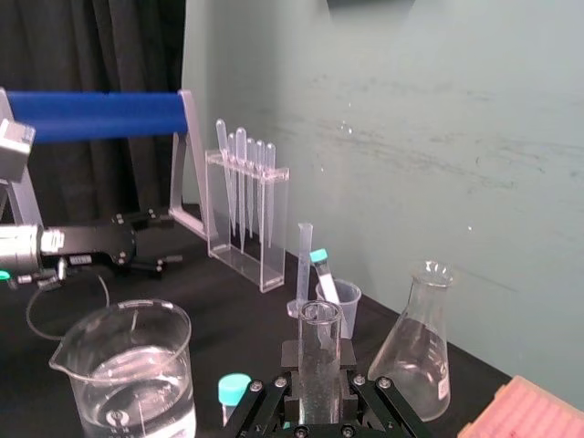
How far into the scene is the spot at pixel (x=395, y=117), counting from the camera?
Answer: 29.2 in
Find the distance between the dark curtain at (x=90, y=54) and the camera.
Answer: 36.4 in
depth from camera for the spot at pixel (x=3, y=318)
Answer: 18.5 in
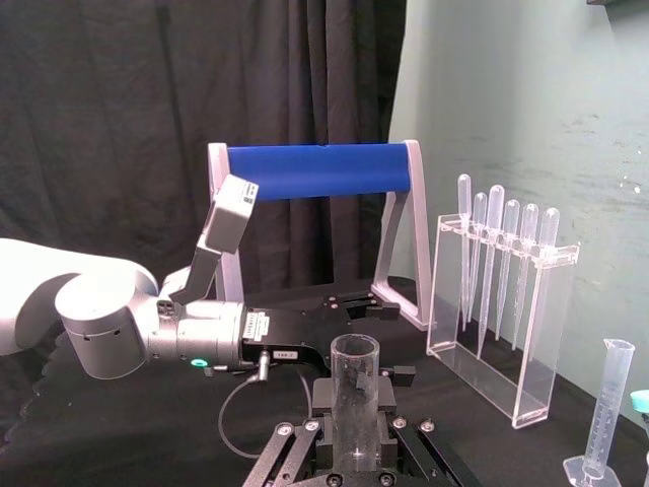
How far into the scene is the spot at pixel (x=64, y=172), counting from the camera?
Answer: 42.5 in
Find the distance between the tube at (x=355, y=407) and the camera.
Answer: 5.6 in
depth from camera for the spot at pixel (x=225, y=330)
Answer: 13.2 in
